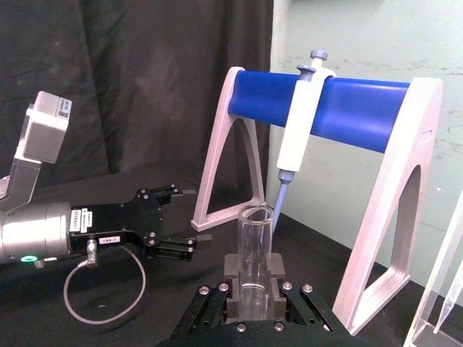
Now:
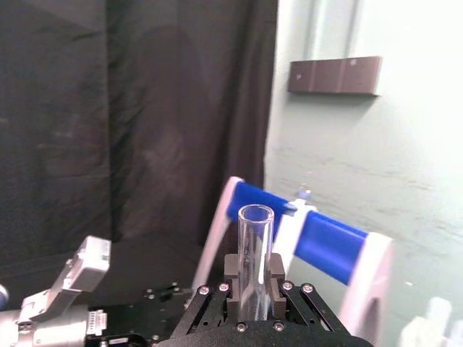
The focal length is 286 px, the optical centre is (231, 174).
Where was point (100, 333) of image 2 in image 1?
[85, 230]
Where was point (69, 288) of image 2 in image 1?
[24, 156]
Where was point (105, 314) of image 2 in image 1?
[90, 213]
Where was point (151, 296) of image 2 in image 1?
[145, 196]
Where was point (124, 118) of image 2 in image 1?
[102, 26]
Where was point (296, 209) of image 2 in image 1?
[314, 70]
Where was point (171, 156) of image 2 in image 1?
[163, 74]
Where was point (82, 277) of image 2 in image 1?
[33, 137]
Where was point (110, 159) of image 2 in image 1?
[93, 76]
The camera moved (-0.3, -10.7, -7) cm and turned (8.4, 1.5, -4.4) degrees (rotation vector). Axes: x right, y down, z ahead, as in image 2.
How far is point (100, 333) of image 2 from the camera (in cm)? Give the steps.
In image 1: (85, 230)
Lens distortion: small
Corrected for the turn = (85, 230) rotated by (-8.4, -1.5, 4.4) degrees = (64, 264)
Parallax in y = 264 − 333 = -69 px
Pixels from centre = 264 − 174 = 90 px
Depth = (focal length × move down − pixels from centre × move ahead) / parallax = (286 × (-10.7) − 90 × (-7)) / (-69) = (-3060.2 − (-630)) / (-69) = -2430.2 / (-69) = 35.2 cm
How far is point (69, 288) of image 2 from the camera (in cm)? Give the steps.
In image 1: (24, 156)
Lens distortion: small
Corrected for the turn = (24, 156) rotated by (-8.4, -1.5, 4.4) degrees = (13, 182)
Parallax in y = 182 − 288 = -106 px
Pixels from centre = 182 − 174 = 8 px
Depth = (focal length × move down − pixels from centre × move ahead) / parallax = (286 × (-10.7) − 8 × (-7)) / (-106) = (-3060.2 − (-56)) / (-106) = -3004.2 / (-106) = 28.3 cm
